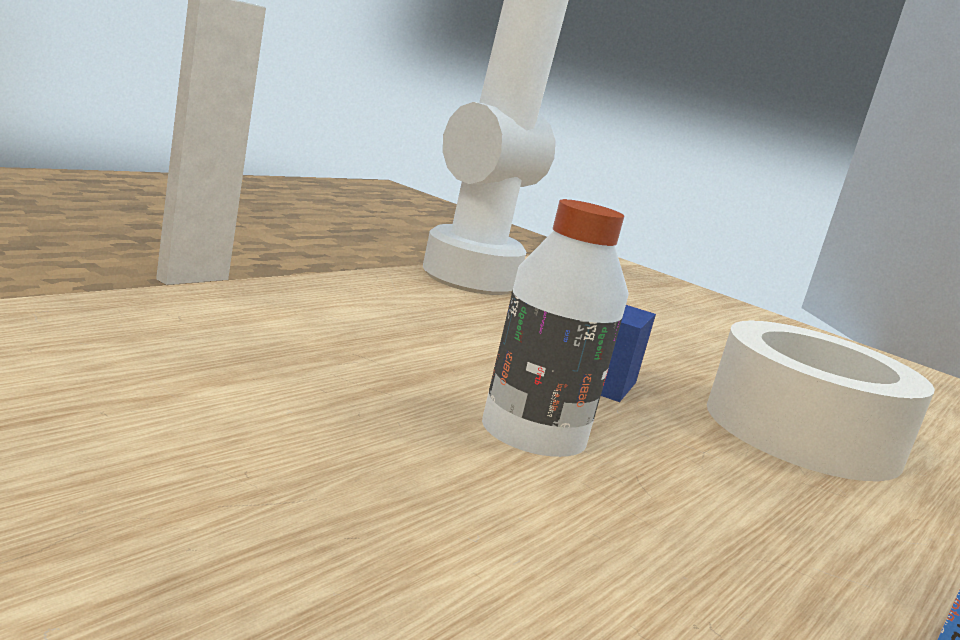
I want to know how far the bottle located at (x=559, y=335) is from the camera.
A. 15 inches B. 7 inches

A. 15 inches

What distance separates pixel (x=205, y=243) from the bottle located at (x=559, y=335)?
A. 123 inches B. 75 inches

A. 123 inches

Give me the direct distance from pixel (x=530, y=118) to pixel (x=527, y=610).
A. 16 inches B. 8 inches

A. 16 inches

